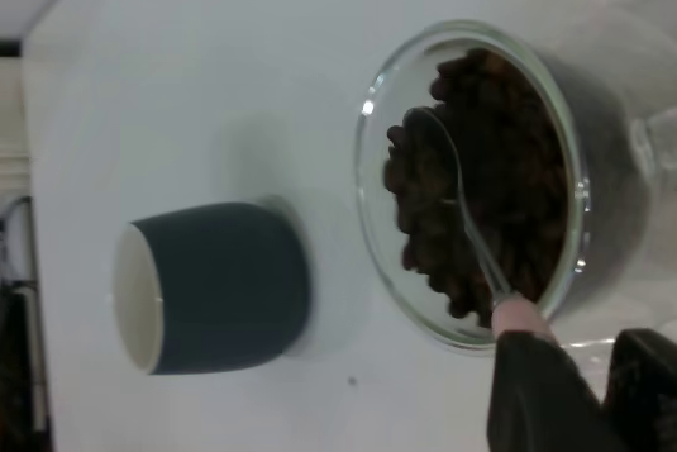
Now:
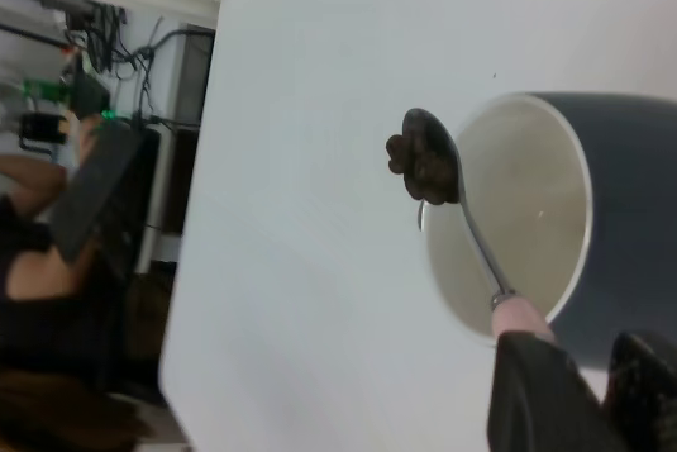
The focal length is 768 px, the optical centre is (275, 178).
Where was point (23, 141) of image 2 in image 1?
out of view
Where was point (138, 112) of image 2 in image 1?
[3, 280]
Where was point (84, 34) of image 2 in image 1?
out of view
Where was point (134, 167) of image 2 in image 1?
[8, 332]
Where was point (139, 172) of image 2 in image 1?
[14, 336]
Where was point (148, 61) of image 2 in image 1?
[1, 232]
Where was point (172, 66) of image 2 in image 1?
[21, 232]
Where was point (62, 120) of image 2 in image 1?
out of view
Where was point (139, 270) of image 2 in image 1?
[37, 427]
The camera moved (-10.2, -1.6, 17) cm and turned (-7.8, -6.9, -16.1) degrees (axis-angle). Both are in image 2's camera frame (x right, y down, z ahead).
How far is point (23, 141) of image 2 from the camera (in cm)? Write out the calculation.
Same point in image 1: out of view, so can't triangulate
Depth ≈ 230.1 cm
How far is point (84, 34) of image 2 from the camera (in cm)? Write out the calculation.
Same point in image 1: out of view, so can't triangulate
Depth ≈ 210.7 cm
